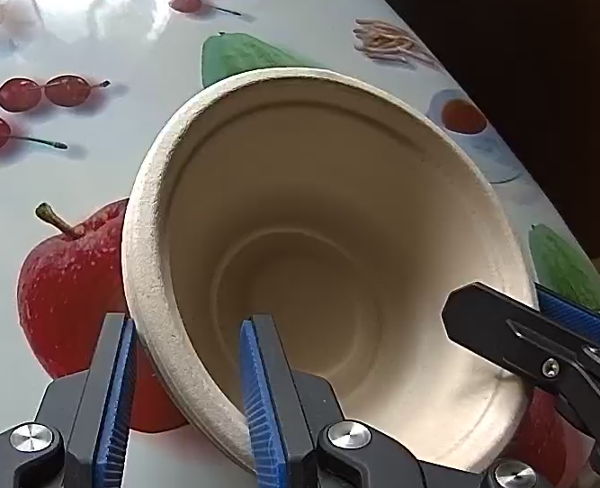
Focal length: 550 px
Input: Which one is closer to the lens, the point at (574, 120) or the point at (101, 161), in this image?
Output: The point at (101, 161).
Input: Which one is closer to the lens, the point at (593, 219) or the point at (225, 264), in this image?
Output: The point at (225, 264).
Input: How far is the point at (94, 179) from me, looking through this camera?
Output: Around 19.0 cm.
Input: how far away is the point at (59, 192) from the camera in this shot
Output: Around 18.1 cm.
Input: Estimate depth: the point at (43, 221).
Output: Around 17.2 cm.
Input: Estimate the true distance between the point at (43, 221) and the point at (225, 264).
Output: Around 6.4 cm.
